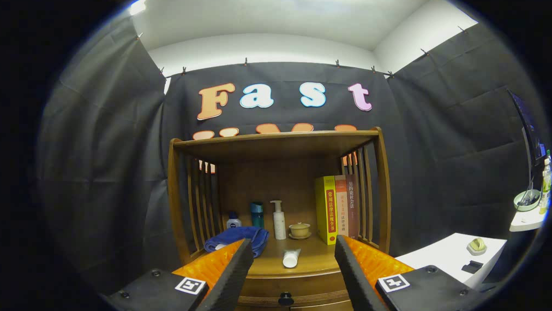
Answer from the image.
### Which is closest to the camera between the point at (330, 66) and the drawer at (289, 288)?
The drawer at (289, 288) is closer.

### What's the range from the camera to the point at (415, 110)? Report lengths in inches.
Around 47.2 inches.

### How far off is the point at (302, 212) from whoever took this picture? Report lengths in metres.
Depth: 0.743 metres.

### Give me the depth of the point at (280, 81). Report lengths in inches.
The camera is 55.3 inches from the point at (280, 81).

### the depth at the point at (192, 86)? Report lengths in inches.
53.0 inches or so.

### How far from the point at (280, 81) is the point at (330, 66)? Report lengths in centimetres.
It comes to 58.0 centimetres.

